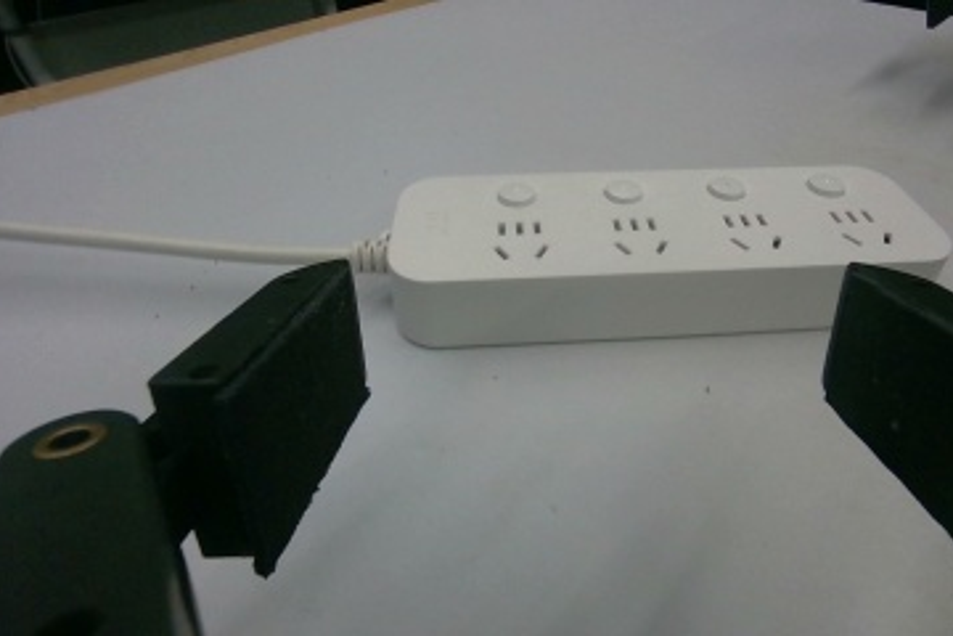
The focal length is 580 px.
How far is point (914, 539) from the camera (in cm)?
15.6
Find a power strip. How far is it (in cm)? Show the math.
Location: (676, 253)
Edges: (390, 265), (948, 239)
Size in pixels = √((948 − 390)² + (265 − 239)²) = 559 px
True size ≈ 19.9 cm
Depth = focal length × true size ÷ size in pixels = 580 × 19.9 ÷ 559 = 20.6 cm
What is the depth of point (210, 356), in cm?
7.0
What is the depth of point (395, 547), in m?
0.154
